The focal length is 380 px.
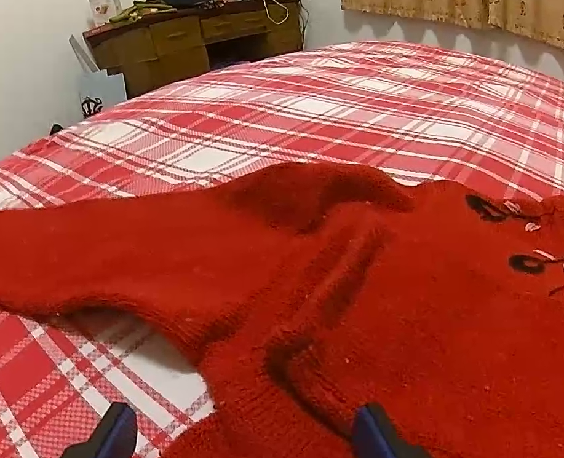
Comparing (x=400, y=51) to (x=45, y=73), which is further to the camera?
(x=45, y=73)

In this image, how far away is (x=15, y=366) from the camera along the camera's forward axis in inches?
5.79

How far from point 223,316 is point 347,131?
0.859ft

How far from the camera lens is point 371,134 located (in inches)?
13.75

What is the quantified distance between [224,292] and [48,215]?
19.5cm

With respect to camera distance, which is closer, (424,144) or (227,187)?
(227,187)

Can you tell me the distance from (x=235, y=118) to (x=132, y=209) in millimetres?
199

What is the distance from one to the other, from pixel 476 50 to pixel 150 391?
6.750ft

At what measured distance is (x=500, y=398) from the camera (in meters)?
0.11

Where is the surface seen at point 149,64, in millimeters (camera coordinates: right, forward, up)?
(-554, 1496, 757)

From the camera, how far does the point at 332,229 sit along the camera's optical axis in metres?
0.19

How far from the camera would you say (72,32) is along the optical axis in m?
1.58

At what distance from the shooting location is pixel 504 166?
284mm

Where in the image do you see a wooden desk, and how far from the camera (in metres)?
(191, 40), 1.585 metres

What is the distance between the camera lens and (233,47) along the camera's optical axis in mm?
1984

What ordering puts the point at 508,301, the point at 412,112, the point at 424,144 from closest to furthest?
the point at 508,301, the point at 424,144, the point at 412,112

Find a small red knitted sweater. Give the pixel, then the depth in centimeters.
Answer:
[456, 353], 13.0 centimeters

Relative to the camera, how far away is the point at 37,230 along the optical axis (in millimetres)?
248

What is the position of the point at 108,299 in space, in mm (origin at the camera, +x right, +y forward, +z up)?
(-79, 157, -30)
